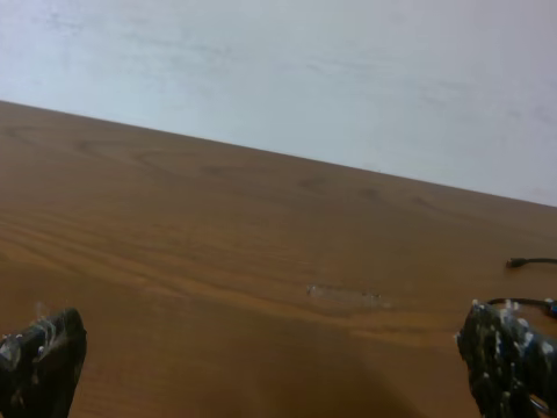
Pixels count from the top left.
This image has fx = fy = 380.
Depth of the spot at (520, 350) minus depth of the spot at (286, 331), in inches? -9.3
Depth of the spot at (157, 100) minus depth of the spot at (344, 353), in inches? 11.5
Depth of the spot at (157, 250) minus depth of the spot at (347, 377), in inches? 3.5
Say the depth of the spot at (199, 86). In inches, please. 22.8
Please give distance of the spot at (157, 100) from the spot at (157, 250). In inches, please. 12.6
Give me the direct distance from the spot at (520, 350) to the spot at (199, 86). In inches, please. 22.6
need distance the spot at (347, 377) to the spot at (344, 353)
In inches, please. 0.9
